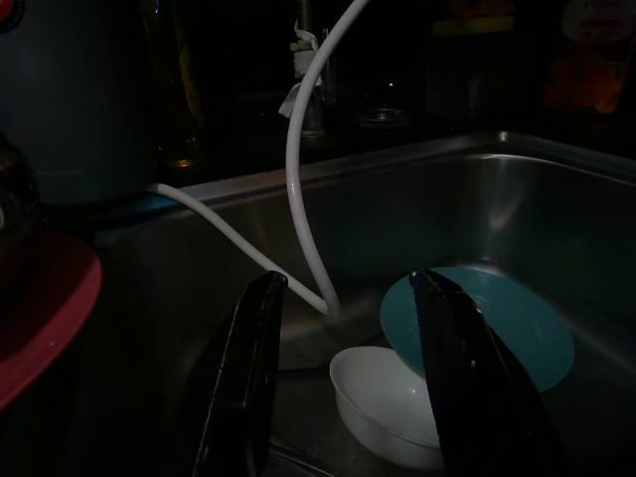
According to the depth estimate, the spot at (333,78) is 0.421 m from the camera.
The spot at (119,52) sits 0.322 m from the camera.
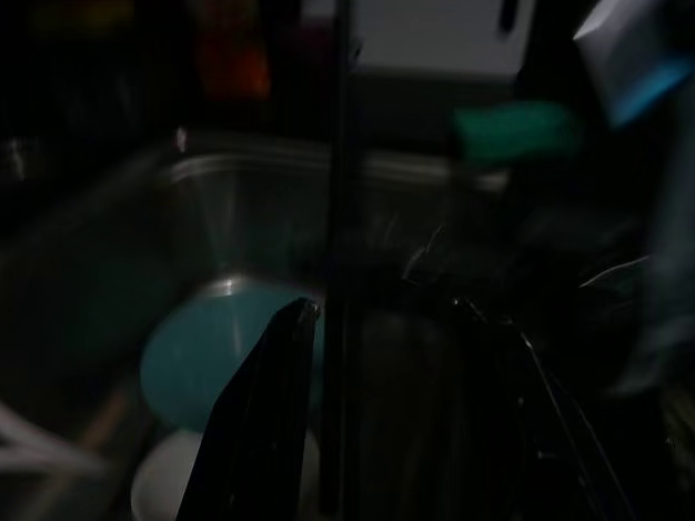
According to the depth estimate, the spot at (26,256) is 0.360 m from the camera.
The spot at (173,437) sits 0.421 m from the camera.
